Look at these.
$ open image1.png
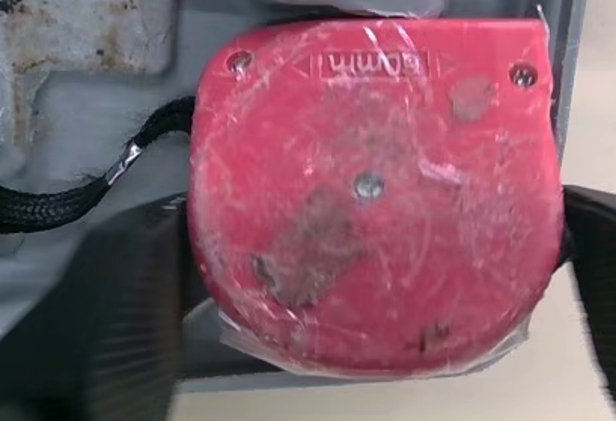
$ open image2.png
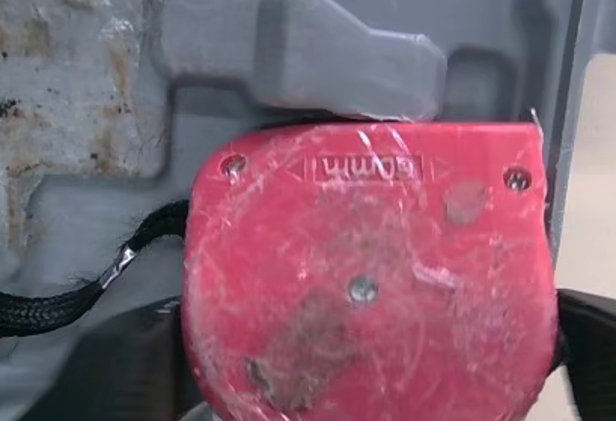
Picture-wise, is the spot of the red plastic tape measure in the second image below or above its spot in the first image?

below

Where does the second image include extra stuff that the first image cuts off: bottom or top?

top

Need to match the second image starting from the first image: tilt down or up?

up

